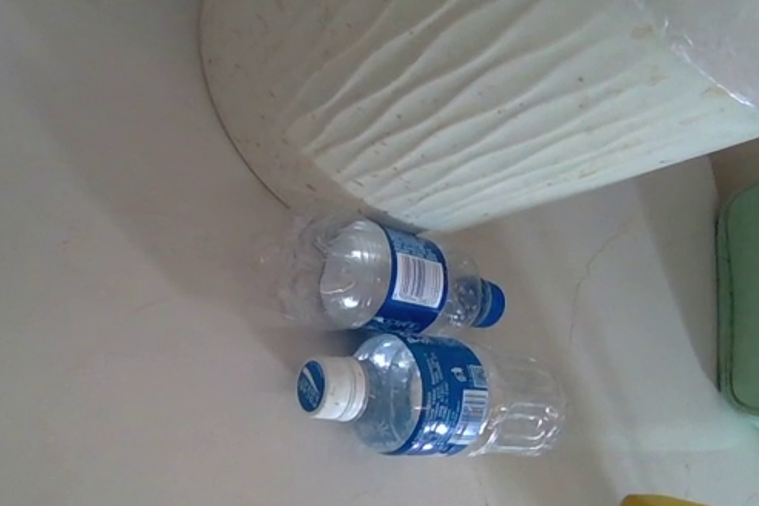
Prompt: If the camera had to face the mint-green case at (752,231) squarely, which way would it rotate, right or left?
Response: right

Prompt: If you stood beside the camera facing the same way as the lens, which side is the mint-green case at (752,231) on, right or left?
Response: right

